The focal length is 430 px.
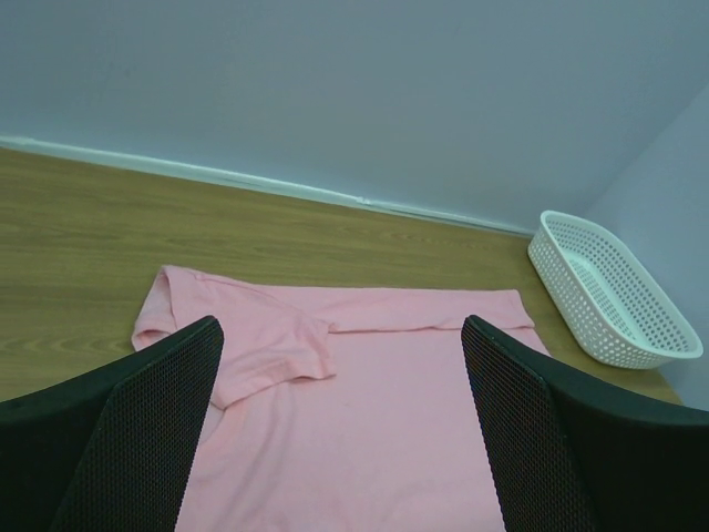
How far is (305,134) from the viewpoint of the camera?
72.6 cm

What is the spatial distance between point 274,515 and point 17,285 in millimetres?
364

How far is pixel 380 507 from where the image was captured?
0.445 m

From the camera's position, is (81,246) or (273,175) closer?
(81,246)

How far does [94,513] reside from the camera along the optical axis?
0.079 metres

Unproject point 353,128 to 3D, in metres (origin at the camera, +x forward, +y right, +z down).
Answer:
(0.737, -0.007, -0.245)

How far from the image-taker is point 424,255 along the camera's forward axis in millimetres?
785

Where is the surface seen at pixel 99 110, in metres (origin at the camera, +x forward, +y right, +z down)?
(0.623, -0.376, -0.235)

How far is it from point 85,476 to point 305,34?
65.1cm

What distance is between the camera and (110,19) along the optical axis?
546 millimetres

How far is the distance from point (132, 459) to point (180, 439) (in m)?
0.025

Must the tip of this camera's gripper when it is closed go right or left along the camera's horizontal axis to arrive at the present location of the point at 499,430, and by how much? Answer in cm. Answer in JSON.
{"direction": "right", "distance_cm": 4.3}

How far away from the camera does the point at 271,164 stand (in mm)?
754

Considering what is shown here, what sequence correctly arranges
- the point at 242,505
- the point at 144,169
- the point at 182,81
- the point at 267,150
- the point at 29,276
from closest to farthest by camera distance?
the point at 242,505, the point at 29,276, the point at 182,81, the point at 144,169, the point at 267,150

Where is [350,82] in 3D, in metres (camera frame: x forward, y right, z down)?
(0.676, -0.011, -0.297)

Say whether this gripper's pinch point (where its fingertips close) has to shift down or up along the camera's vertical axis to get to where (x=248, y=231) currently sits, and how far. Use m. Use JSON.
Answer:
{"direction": "up", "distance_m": 0.078}

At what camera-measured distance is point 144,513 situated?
97mm

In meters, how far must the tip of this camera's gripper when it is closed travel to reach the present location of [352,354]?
0.427

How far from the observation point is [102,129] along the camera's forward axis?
2.106 feet

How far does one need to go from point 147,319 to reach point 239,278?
0.135m

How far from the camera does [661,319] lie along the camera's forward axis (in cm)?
83.2

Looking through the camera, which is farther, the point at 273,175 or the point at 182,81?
the point at 273,175

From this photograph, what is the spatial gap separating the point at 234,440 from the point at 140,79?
1.663ft

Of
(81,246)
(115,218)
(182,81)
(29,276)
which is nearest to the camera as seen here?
(29,276)

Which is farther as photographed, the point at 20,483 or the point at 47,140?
the point at 47,140

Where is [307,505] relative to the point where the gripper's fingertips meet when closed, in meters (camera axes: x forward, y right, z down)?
(0.269, -0.043, 0.211)

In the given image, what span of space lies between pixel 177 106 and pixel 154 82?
1.74 inches
